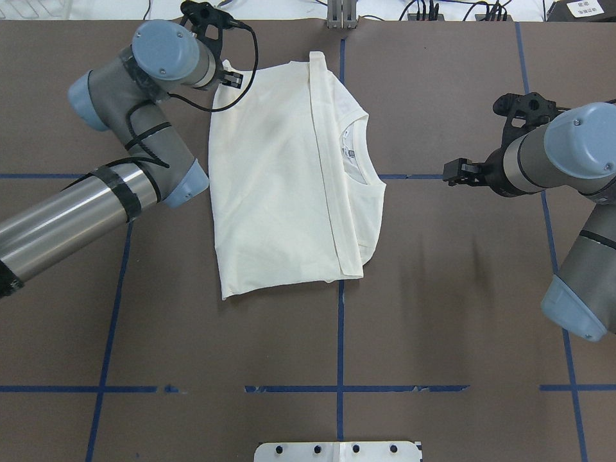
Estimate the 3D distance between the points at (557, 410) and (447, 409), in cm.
18.2
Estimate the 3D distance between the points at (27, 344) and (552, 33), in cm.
123.6
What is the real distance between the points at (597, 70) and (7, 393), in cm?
130.4
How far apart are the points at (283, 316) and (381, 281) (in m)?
0.188
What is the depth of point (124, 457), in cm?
71.3
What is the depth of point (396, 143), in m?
0.932
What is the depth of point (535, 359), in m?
0.778
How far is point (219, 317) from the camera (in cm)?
79.5
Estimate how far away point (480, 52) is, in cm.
102.0
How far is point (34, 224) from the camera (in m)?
0.535
